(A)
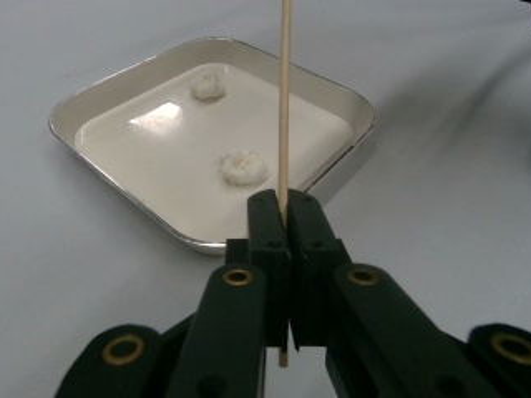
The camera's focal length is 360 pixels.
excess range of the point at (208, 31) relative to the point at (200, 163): 114 millimeters
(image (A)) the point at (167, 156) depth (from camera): 204 millimeters
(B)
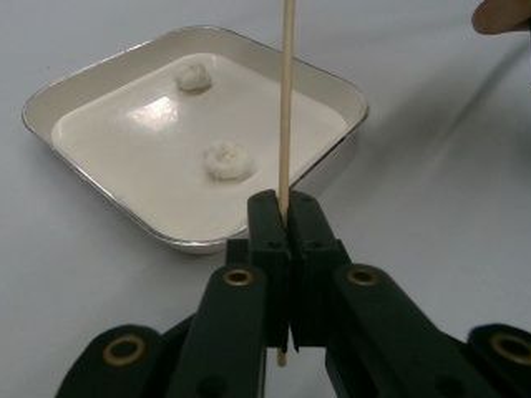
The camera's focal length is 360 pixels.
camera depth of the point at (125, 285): 142 millimeters
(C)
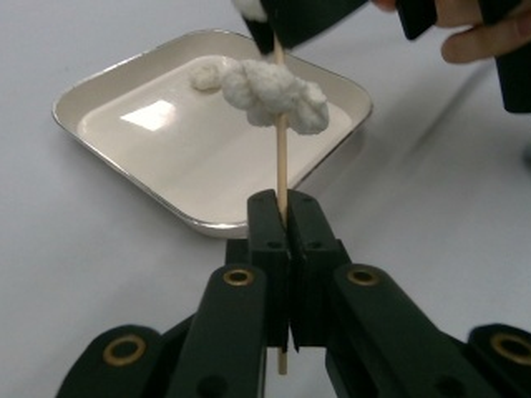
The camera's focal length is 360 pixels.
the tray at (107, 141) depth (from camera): 205 millimeters
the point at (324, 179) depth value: 202 millimeters
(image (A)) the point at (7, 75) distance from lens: 251 millimeters
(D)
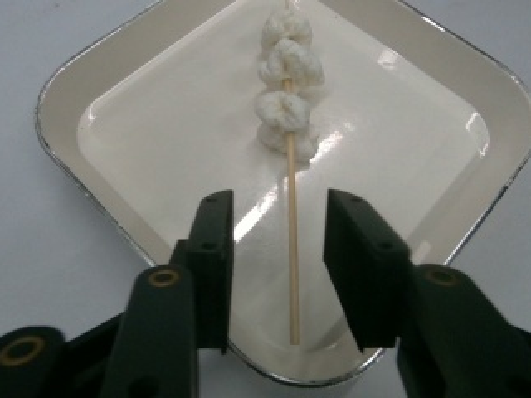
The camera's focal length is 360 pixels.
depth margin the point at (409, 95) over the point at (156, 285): 98 millimeters
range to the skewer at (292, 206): 131 millimeters
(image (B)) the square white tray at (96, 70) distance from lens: 214 millimeters
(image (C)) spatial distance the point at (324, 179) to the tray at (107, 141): 127 millimeters
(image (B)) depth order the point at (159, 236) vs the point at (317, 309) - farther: The point at (159, 236)
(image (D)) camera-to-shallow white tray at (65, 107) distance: 135 millimeters
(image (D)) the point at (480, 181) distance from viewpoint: 146 millimeters
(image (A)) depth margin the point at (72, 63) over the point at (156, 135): 52 millimeters
